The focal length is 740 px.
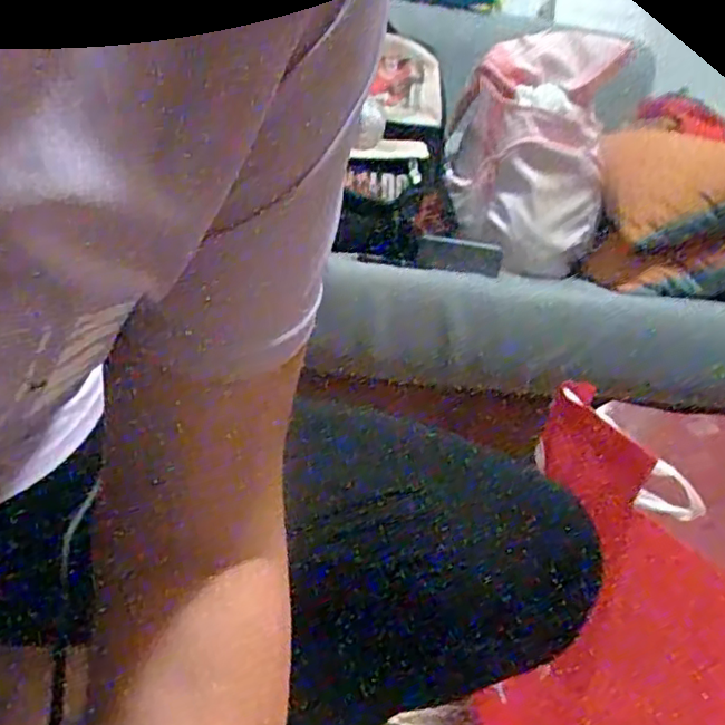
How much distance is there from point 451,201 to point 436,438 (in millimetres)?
359

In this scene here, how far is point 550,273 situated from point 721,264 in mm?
239

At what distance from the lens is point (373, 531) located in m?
1.17

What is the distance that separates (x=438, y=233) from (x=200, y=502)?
886 mm

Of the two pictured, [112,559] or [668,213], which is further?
[668,213]

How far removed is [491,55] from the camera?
1148mm

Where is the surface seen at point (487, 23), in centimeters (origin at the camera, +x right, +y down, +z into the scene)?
(19.7, -53.2, 117.0)

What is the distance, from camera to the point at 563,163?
3.417 ft

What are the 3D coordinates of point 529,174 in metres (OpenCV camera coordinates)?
(0.238, -0.268, 1.061)

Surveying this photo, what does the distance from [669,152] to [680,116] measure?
0.10 m

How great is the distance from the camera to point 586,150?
1055mm

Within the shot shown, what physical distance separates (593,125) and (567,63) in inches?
4.16

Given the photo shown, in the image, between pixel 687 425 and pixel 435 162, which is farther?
pixel 435 162

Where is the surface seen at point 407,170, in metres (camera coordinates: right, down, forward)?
(0.073, -0.310, 1.200)

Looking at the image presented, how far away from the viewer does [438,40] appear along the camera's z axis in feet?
3.94

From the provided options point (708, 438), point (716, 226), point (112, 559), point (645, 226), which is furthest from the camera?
point (645, 226)

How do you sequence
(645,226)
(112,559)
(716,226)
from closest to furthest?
(112,559)
(716,226)
(645,226)

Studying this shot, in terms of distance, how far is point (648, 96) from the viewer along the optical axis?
133.0 cm

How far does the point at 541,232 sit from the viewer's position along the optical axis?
106.4cm

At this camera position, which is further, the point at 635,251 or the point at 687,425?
the point at 635,251

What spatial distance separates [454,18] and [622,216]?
0.42 m

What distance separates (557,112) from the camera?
1.07 metres

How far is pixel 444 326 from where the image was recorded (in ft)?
3.66
